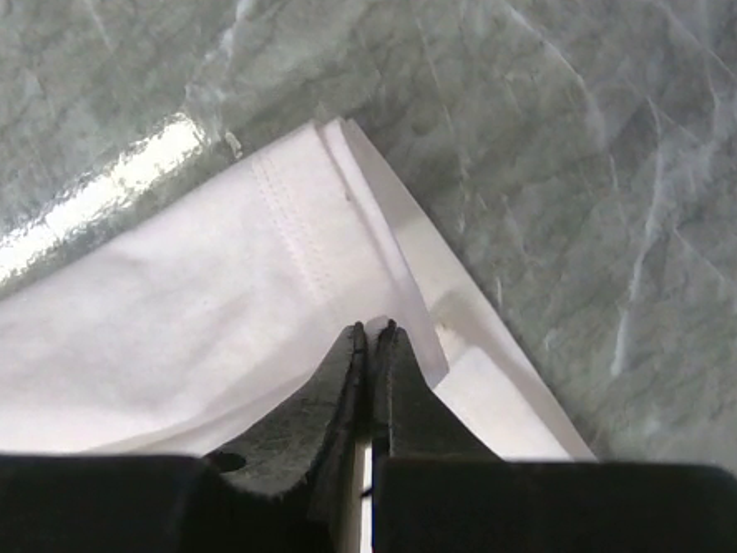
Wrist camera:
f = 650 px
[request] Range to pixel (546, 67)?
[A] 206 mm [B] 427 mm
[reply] A
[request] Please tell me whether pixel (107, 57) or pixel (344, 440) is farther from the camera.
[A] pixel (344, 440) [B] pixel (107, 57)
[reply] B
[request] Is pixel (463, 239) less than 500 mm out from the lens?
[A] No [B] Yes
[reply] B
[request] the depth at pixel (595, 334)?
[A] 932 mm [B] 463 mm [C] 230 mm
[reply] C
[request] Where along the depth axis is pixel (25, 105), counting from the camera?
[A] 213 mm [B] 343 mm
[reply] A
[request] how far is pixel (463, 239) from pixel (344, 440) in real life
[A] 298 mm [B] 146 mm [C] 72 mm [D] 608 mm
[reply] B
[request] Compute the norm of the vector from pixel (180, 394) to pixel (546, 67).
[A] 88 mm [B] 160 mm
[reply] B
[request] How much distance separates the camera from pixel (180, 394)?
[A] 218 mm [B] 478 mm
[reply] A
